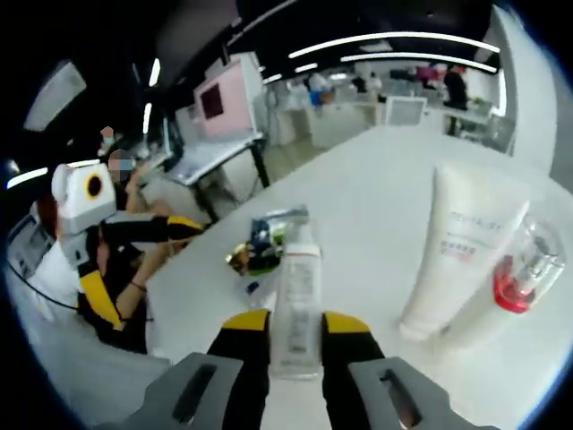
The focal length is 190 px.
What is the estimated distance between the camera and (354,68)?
9.165 feet

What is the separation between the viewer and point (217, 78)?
1.395 feet

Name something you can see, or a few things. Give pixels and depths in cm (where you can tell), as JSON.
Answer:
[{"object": "packets", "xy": [260, 249], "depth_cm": 31.8}, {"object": "red-liquid bottle", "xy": [521, 274]}, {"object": "tube", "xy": [460, 246], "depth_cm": 7.4}, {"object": "white bottle", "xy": [297, 291], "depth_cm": 10.7}, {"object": "white table", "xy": [377, 180], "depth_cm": 42.2}]

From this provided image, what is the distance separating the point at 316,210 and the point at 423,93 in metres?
4.15

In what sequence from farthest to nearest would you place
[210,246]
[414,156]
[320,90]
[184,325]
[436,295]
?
[320,90] > [414,156] > [210,246] > [184,325] > [436,295]

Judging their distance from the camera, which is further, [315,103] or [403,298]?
[315,103]

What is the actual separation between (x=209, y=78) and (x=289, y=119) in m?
2.69

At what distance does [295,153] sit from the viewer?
2.73 metres

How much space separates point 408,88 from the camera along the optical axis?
2.59 metres

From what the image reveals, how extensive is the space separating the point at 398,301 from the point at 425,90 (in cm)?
432.5

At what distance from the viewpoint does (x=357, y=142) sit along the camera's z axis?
2.233ft

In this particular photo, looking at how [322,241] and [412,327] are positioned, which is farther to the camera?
[322,241]

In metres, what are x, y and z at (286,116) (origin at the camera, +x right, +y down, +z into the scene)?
(-0.186, -1.778, 2.798)

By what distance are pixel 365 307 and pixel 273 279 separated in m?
0.12

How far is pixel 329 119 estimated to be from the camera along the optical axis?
7.481 feet

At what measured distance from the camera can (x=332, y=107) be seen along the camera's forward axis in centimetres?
214.3

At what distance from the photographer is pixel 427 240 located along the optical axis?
93 millimetres

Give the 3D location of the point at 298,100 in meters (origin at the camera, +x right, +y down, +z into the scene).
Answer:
(0.006, -1.896, 2.485)
